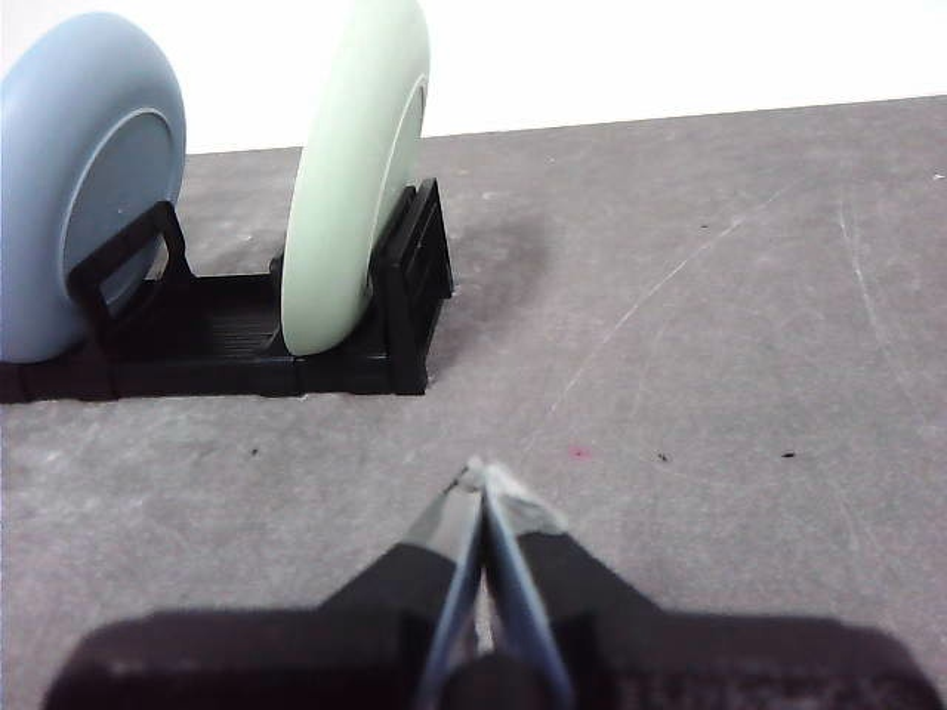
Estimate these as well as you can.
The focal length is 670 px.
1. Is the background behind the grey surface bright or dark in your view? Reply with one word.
Bright
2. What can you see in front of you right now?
A light blue plate and a pale green plate stand upright in a black rack on a scuffed grey surface, with my gripper in the foreground.
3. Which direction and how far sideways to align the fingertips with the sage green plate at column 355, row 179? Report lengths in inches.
For the fingers to line up with the sage green plate at column 355, row 179, the hand should shift 2.1 inches to the left.
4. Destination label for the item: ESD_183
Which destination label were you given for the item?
ESD_183
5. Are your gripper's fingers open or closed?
My gripper is closed, with its fingertips together.
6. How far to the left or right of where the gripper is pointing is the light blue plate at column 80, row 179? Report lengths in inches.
The side offset from the fingertips to the light blue plate at column 80, row 179 works out to 7.5 inches to the left.
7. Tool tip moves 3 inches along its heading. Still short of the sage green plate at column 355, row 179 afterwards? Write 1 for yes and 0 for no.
1
